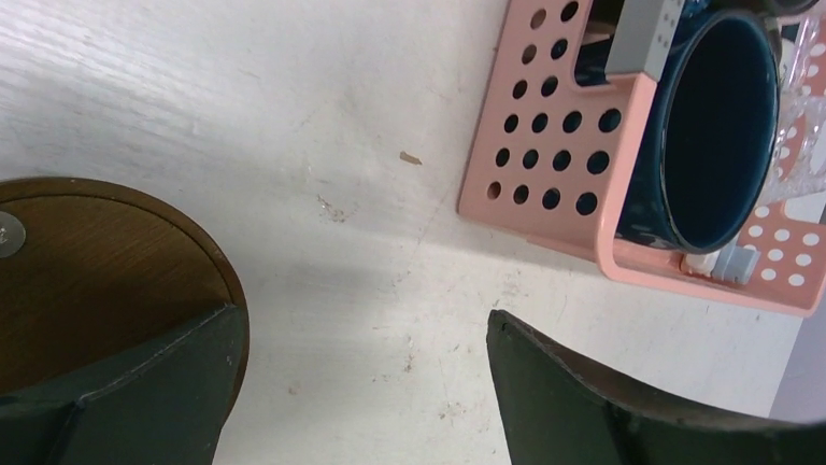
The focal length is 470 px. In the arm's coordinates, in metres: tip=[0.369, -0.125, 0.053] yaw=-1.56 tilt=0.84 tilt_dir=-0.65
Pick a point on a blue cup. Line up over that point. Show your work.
Blue cup: pixel (705, 153)
Where the gripper would land: (300, 281)
Error right in the picture ≈ 0.161 m
Error up in the picture ≈ 0.050 m
Picture right, in the arm's axes = (cos(yaw), sin(yaw)) = (cos(-1.56), sin(-1.56)) = (0.011, -1.000)
Picture up, in the arm's axes = (-sin(yaw), cos(yaw)) = (1.000, 0.011)
Move = error right × picture right + error up × picture up = 0.161 × (0.011, -1.000) + 0.050 × (1.000, 0.011) = (0.052, -0.160) m
Goal = tip + move = (0.369, -0.125) + (0.052, -0.160) = (0.421, -0.285) m
Length of the move = √(0.052² + (-0.160)²) = 0.168 m
Lined up before the move (within 0.02 m)? 0.168 ≥ 0.02, so no
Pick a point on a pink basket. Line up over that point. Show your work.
Pink basket: pixel (543, 203)
Where the gripper would land: (300, 281)
Error right in the picture ≈ 0.078 m
Error up in the picture ≈ 0.031 m
Picture right, in the arm's axes = (cos(yaw), sin(yaw)) = (cos(-1.56), sin(-1.56)) = (0.011, -1.000)
Picture up, in the arm's axes = (-sin(yaw), cos(yaw)) = (1.000, 0.011)
Move = error right × picture right + error up × picture up = 0.078 × (0.011, -1.000) + 0.031 × (1.000, 0.011) = (0.032, -0.078) m
Goal = tip + move = (0.369, -0.125) + (0.032, -0.078) = (0.401, -0.203) m
Length of the move = √(0.032² + (-0.078)²) = 0.084 m
Lined up before the move (within 0.02 m)? 0.084 ≥ 0.02, so no
